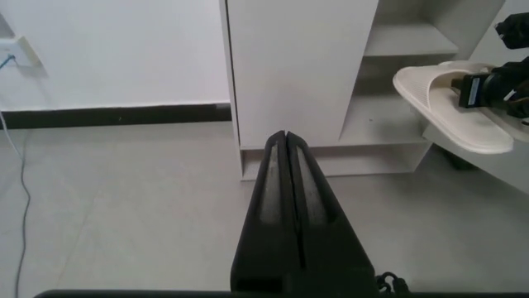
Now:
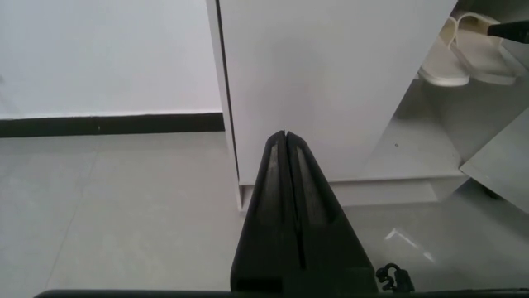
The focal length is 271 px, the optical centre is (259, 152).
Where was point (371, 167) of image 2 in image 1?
[349, 136]
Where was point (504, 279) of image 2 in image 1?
[467, 229]
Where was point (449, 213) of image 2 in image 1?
[421, 180]
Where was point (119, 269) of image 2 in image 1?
[141, 227]
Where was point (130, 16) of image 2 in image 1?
[154, 21]
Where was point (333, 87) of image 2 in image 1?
[309, 56]
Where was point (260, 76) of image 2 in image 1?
[256, 48]
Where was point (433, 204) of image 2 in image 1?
[407, 174]
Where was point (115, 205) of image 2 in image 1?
[136, 179]
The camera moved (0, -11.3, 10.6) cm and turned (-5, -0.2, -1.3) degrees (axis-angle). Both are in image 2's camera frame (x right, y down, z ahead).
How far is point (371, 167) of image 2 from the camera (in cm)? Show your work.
Same point in image 1: (349, 136)
Lens distortion: small
Without the rotation = (349, 136) rotated by (5, 0.2, 1.3) degrees = (351, 114)
Parallax in y = 114 - 167 = -53 px
Pixels from centre = 114 - 152 = -38 px
Depth = (focal length * move down - pixels from centre * move ahead) / parallax = (271 * (-11.3) - (-38) * 10.6) / (-53) = (-3062.3 - (-402.8)) / (-53) = -2659.5 / (-53) = 50.2 cm
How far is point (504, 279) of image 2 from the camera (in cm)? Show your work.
Same point in image 1: (467, 229)
Lens distortion: too large to triangulate
Depth by eye ≈ 51.2 cm
